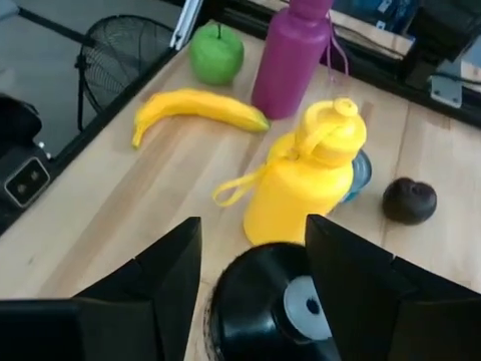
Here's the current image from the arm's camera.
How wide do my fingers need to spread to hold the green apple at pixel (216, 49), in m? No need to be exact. 0.08 m
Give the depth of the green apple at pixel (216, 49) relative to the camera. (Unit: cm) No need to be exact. 44 cm
